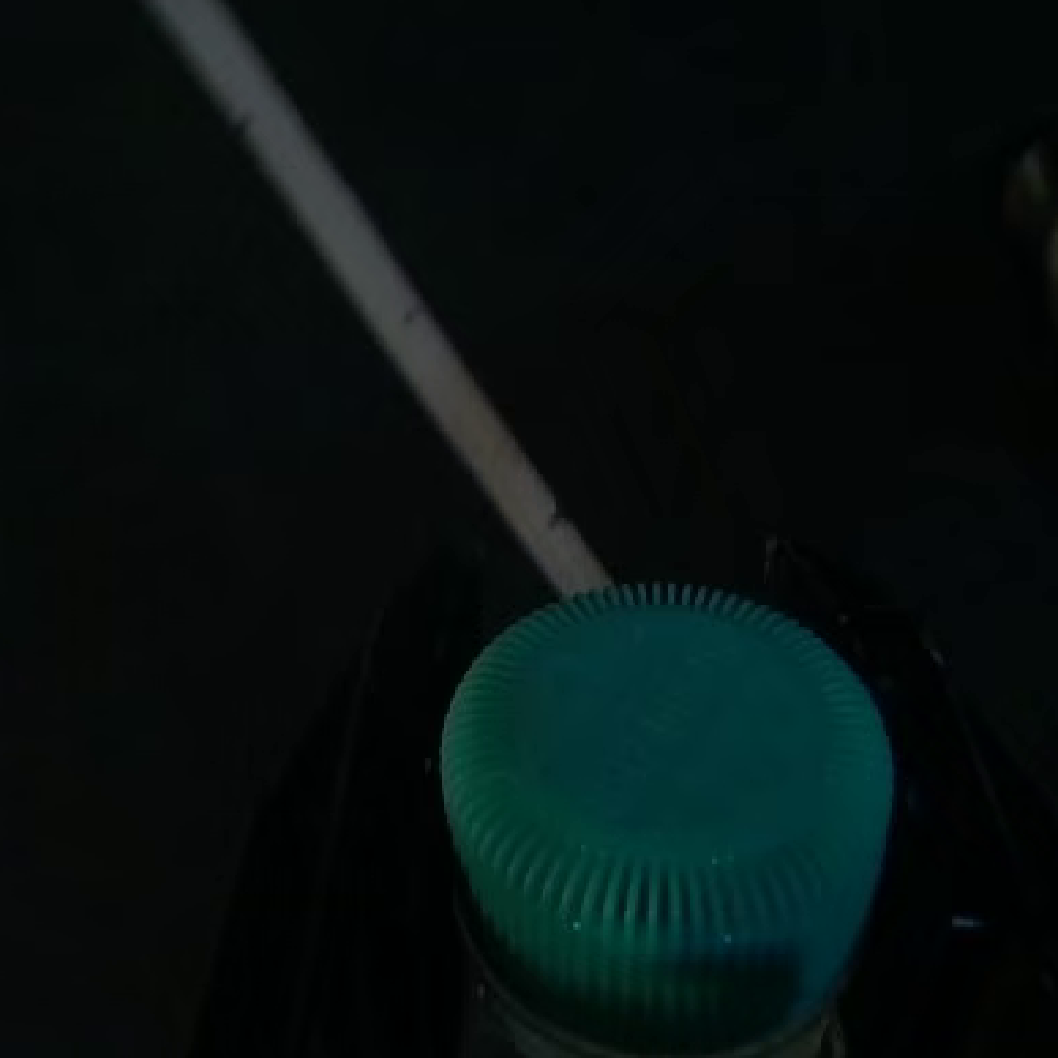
To grasp the green ribbed cap, the gripper must open about 1.1in.
Seen from the camera, the green ribbed cap lies at a depth of 2.7in.
